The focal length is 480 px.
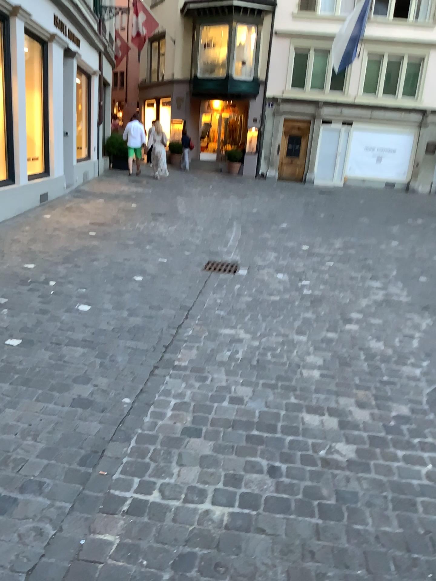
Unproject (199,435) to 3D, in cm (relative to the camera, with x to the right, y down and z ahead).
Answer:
(-8, 70, 224)

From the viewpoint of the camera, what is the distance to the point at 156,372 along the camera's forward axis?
9.23 feet

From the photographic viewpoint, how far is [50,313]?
345 cm

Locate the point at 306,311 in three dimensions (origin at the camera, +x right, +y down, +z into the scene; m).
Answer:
(0.72, 0.22, 3.88)

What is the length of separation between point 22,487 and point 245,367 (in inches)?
57.5

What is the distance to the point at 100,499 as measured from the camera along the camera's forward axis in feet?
5.89

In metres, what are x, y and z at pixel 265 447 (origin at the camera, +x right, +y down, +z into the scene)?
(0.22, 0.73, 2.17)

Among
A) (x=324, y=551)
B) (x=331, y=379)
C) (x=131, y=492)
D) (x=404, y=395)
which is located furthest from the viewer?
(x=331, y=379)

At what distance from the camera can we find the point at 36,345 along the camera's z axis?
9.66ft

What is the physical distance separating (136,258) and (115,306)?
1104mm

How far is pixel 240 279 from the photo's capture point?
4633 millimetres

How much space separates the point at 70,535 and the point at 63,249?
3.52m

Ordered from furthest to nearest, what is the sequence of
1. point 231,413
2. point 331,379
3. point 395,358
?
point 395,358 → point 331,379 → point 231,413

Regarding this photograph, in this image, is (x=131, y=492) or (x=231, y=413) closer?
(x=131, y=492)

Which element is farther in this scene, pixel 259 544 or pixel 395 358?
pixel 395 358

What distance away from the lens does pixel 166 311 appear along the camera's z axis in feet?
12.4

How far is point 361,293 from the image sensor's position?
13.6 feet

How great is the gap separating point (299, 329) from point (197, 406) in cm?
129

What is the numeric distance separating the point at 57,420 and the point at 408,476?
1570 millimetres

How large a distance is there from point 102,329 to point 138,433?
4.03 feet

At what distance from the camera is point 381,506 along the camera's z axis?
1.85 m

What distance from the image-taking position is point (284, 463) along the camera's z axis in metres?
2.07

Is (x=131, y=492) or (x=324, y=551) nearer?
(x=324, y=551)
